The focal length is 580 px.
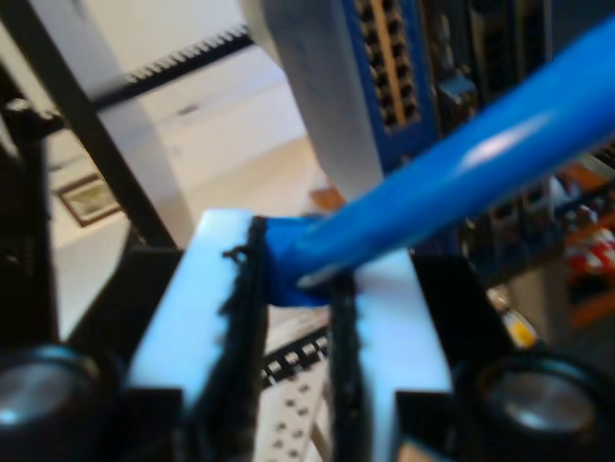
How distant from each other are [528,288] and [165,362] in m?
1.640

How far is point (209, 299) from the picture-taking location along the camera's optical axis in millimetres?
81

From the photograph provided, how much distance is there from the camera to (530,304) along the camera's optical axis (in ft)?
5.308

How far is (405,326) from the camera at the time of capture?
0.076 metres

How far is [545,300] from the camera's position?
5.101 ft

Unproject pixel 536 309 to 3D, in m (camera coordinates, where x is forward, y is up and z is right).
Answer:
(1.599, -0.218, 0.603)

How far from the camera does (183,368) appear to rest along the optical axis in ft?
0.224

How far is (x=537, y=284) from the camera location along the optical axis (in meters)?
1.540

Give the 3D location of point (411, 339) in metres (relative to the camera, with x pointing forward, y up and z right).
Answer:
(0.074, -0.014, 0.012)

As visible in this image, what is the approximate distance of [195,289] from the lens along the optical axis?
3.26 inches

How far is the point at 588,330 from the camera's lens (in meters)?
1.712

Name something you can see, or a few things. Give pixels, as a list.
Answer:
- bright blue cable (460, 164)
- blue network switch (383, 57)
